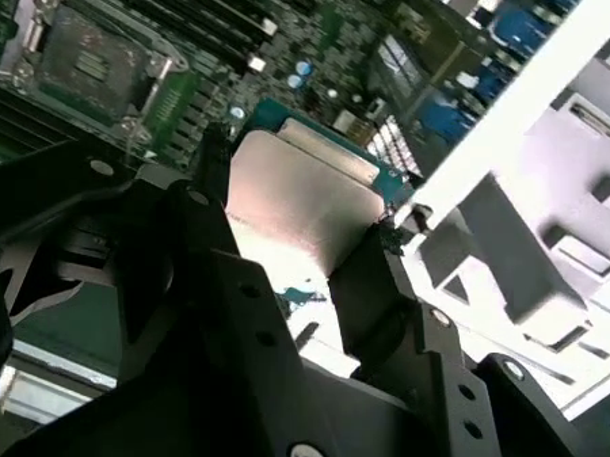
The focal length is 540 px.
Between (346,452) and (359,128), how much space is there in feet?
0.917

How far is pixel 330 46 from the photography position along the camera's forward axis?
12.90 inches

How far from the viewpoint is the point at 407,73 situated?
26.0 cm

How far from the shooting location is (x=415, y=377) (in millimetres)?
100

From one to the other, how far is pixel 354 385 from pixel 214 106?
0.925 ft

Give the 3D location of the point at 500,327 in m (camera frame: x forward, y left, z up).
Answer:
(0.482, -0.169, -0.086)

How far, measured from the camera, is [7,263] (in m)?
0.080

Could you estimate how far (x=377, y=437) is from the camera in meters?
0.080

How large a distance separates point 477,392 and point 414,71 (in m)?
0.188

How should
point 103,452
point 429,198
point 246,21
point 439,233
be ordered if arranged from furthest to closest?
point 439,233
point 246,21
point 429,198
point 103,452

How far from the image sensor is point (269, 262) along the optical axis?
152 mm

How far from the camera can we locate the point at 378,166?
14.2cm

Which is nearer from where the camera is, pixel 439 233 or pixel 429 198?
pixel 429 198

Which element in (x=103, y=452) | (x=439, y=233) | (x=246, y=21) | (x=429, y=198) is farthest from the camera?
(x=439, y=233)

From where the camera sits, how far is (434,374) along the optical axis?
0.316 feet

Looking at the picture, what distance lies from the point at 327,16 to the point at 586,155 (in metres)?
0.206

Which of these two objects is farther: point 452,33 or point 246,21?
point 246,21

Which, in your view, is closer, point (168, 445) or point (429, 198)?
point (168, 445)

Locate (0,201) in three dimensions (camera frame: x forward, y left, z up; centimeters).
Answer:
(8.1, 4.8, 0.4)

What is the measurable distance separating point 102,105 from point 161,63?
49 millimetres

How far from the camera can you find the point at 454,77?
0.751 feet

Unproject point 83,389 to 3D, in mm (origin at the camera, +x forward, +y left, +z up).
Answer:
(503, 216, -158)

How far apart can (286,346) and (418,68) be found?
202 millimetres
